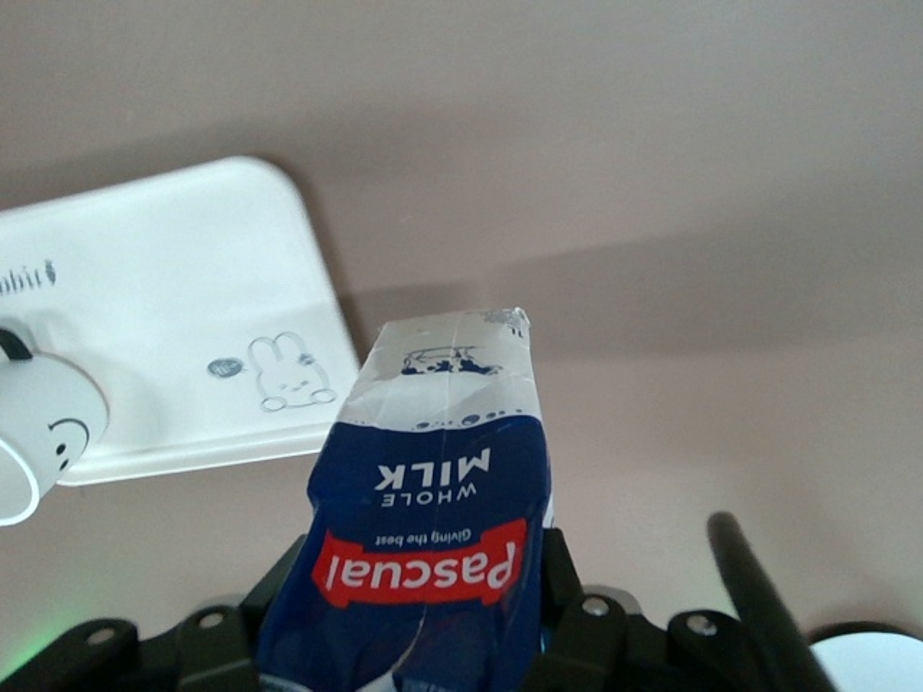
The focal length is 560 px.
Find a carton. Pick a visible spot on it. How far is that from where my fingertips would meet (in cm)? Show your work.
Where the fingertips would meet: pixel (427, 551), depth ≈ 16.4 cm
Carton: pixel (433, 492), depth ≈ 15.6 cm
Forward = object depth − fingertip depth = 15.6 − 16.4 = -0.8 cm
Right of the fingertips ≈ 0.2 cm
Down from the fingertips ≈ -2.0 cm
Straight-line distance = √(forward² + right² + down²) = √((-0.8)² + 0.2² + (-2.0)²) = 2.2 cm
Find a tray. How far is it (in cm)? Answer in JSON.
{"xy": [189, 289], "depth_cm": 37.9}
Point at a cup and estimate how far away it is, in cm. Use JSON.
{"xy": [43, 433], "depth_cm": 36.2}
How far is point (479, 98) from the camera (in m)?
0.317
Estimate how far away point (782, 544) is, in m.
0.475
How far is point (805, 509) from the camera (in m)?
0.454
